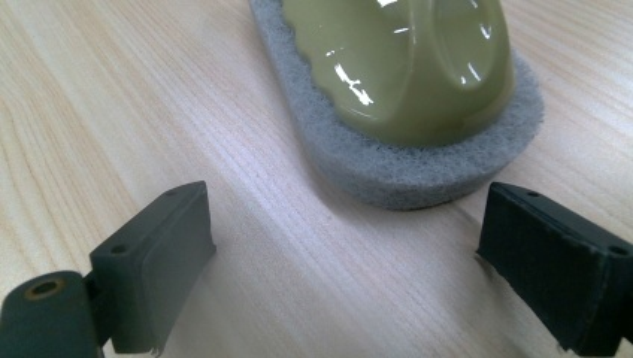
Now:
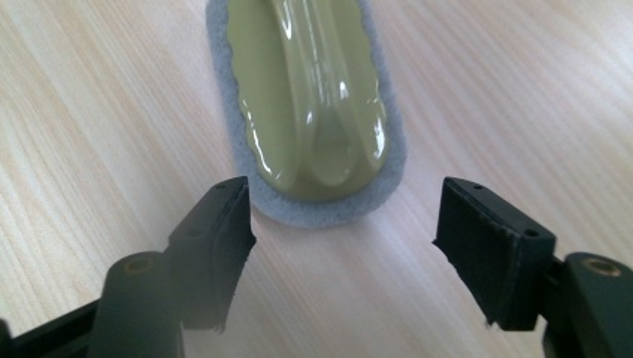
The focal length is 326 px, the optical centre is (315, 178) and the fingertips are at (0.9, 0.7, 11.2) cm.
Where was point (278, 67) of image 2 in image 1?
out of view
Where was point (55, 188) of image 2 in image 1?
[37, 198]
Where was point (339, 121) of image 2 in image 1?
out of view
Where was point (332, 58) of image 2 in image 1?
out of view
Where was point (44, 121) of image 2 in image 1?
[39, 120]
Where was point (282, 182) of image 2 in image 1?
[379, 116]
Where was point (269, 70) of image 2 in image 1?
out of view
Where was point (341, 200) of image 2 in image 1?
[468, 140]
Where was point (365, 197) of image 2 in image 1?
[502, 133]
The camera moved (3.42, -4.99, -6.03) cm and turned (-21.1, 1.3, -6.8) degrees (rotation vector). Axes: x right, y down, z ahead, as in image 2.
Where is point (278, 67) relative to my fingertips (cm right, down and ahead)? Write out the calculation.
Match in image 1: out of view, so can't triangulate
Estimated depth ≈ 13.7 cm
Right of the camera = (x − centre x) × depth / focal length = (278 − 315) × 13.7 / 326 = -1.6 cm
Down from the camera = (y − centre y) × depth / focal length = (67 − 178) × 13.7 / 326 = -4.7 cm
From the fingertips = (right, down, depth) − fingertips = (-1.6, -4.7, 13.7) − (0.9, 0.7, 11.2) = (-2.5, -5.4, 2.5) cm
Would the fingertips close on that exact spot? no
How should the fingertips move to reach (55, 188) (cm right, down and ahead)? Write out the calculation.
Match in image 1: (37, 198)
Lens distortion: small
Corrected for the turn = (37, 198) rotated by (21.1, -1.3, 6.8) degrees = (11, 36)
Shift in y = 36 − 188 = -152 px
Pixels from centre = 36 − 178 = -142 px
Depth = (focal length × move down − pixels from centre × move ahead) / shift = (326 × (-4.99) − (-142) × (-6.03)) / (-152) = (-1626.74 − 856.26) / (-152) = -2483 / (-152) = 16.3 cm
Right of the camera = (x − centre x) × depth / focal length = (55 − 315) × 16.3 / 326 = -13.0 cm
Down from the camera = (y − centre y) × depth / focal length = (188 − 178) × 16.3 / 326 = 0.5 cm
From the fingertips = (right, down, depth) − fingertips = (-13.0, 0.5, 16.3) − (0.9, 0.7, 11.2) = (-13.9, -0.2, 5.1) cm
Would the fingertips close on that exact spot? no
